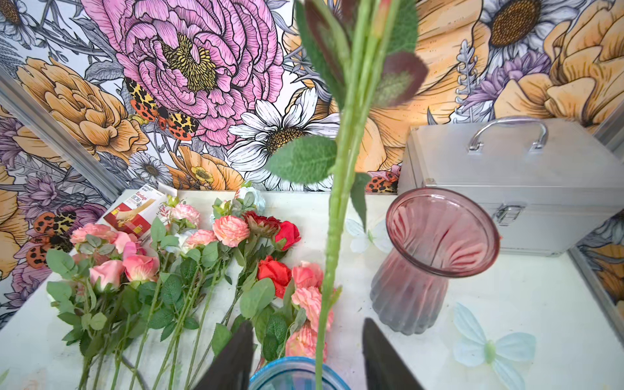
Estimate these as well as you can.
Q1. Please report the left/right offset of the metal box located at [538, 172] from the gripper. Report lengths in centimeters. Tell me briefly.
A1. 32.7 centimeters right to line up with the metal box.

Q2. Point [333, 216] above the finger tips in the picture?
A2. Yes.

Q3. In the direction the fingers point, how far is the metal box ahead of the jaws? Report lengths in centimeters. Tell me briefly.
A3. 23.6 centimeters more.

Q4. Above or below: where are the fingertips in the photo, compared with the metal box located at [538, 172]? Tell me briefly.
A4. In the photo, the fingertips are below the metal box located at [538, 172].

